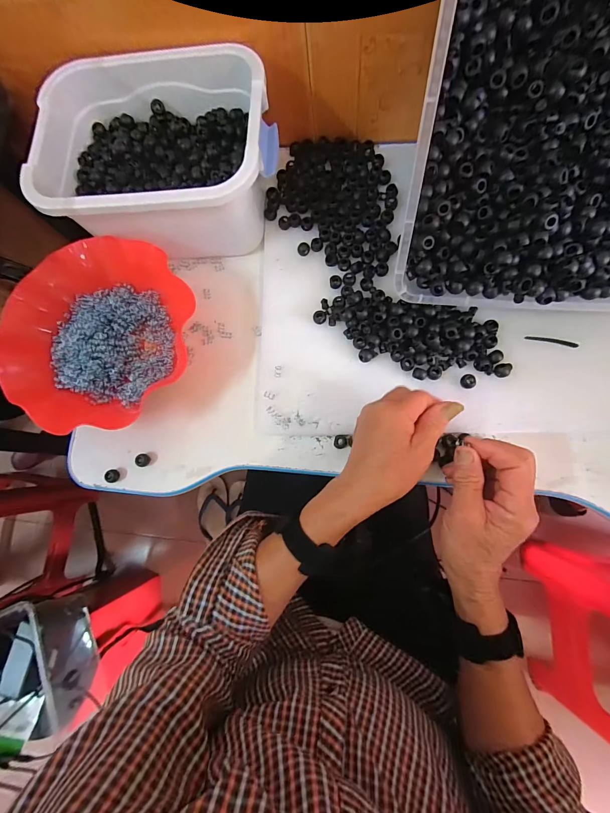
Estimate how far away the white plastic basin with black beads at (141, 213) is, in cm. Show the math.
Opposite edges: (20, 168), (277, 168)
Actual size ≈ 30.1 cm
Size in the image = 277 - 20 = 257 px
Focal length ≈ 340 px
Distance = focal length · actual size / size in the image = 340 · 30.1 / 257 = 39.8 cm
